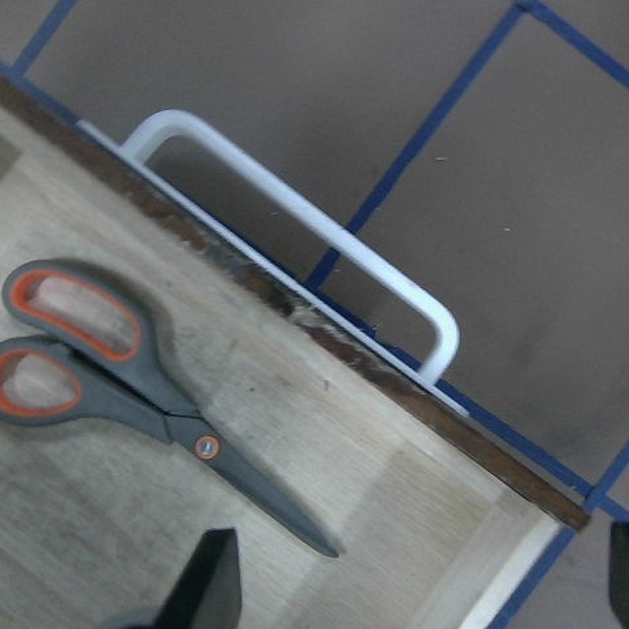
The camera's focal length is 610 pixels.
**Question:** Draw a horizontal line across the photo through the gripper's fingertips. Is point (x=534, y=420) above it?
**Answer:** Yes.

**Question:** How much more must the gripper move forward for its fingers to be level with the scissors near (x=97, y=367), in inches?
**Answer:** Still 5.0 inches.

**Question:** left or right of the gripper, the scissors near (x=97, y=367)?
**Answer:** Left, judging by the image.

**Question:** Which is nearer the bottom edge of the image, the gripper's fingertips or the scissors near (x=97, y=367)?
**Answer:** The gripper's fingertips are nearer the bottom of the image than the scissors near (x=97, y=367).

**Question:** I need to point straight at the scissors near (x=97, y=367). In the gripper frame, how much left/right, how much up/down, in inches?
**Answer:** Move the gripper 5.6 inches to the left and 0.9 inches up.

